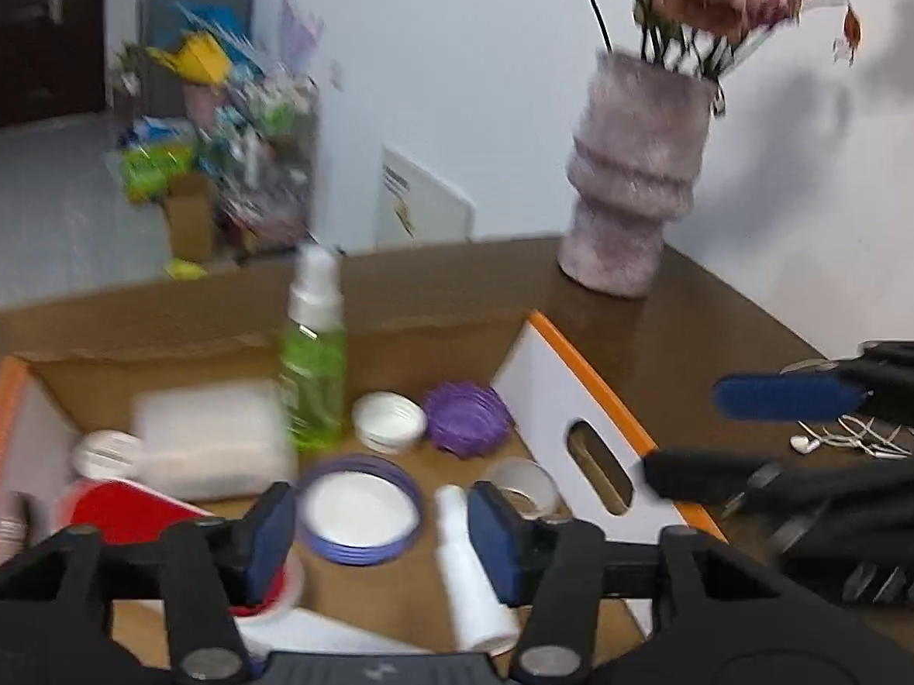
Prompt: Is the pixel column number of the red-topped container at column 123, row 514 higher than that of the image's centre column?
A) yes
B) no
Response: B)

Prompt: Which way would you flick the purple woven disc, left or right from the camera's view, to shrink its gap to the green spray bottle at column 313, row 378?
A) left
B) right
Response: A)

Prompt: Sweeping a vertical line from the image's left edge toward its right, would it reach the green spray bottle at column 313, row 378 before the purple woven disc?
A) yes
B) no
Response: A)

